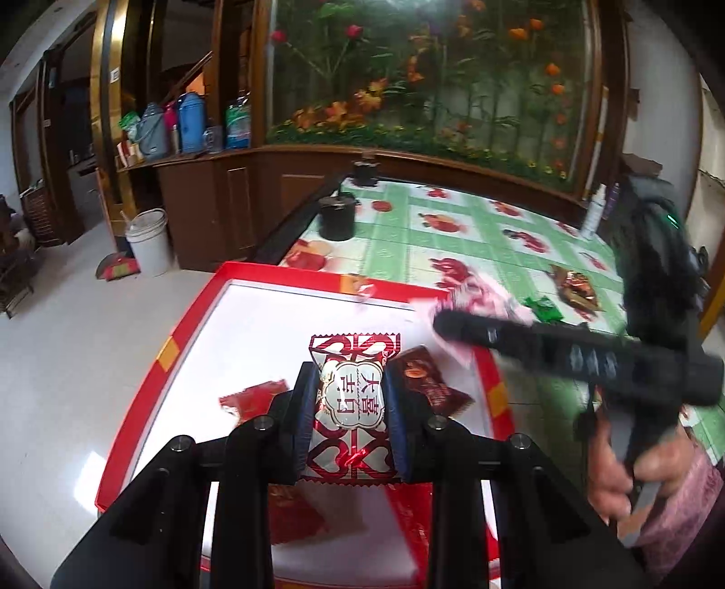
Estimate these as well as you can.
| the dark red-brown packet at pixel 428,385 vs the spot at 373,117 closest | the dark red-brown packet at pixel 428,385 |
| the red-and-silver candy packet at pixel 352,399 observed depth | 104 millimeters |
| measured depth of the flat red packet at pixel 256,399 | 159 millimeters |
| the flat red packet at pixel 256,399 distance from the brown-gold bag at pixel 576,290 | 430 millimeters |
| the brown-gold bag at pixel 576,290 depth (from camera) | 313 millimeters |
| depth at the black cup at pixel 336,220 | 396 millimeters |
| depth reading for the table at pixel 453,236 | 461 millimeters |
